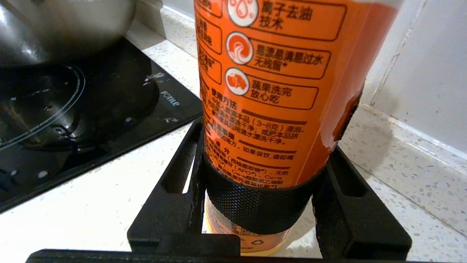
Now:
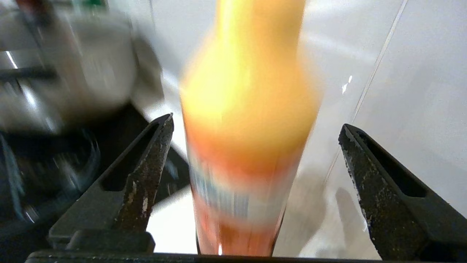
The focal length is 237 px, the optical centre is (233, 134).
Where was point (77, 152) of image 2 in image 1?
[60, 85]
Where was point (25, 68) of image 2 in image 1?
out of view
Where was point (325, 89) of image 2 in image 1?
out of view
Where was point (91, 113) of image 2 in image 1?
[76, 41]
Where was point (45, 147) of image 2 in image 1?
[24, 81]
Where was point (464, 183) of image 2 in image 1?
out of view
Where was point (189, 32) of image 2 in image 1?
out of view
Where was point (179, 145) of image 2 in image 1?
[183, 79]
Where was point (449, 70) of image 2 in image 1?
out of view
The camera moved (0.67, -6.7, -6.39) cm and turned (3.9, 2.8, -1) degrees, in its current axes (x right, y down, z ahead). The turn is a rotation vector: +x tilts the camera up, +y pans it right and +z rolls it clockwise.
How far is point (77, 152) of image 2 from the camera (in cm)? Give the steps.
Match in image 1: (60, 85)
Lens distortion: small
Corrected for the turn = (60, 85) rotated by (-3.9, -2.8, 1) degrees = (45, 97)
Shift in y = 97 - 152 = -55 px
Pixels from centre = 97 - 134 = -37 px
Depth = (focal length * move down - pixels from centre * move ahead) / shift = (237 * (-6.7) - (-37) * (-6.39)) / (-55) = (-1587.9 - 236.43) / (-55) = -1824.33 / (-55) = 33.2 cm
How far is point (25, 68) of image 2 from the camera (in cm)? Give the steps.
Match in image 1: out of view, so can't triangulate
Depth by eye: about 24.9 cm
